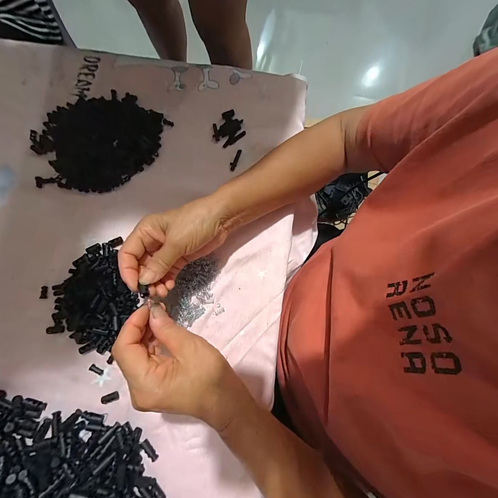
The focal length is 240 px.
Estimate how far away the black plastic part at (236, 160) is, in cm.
38.2
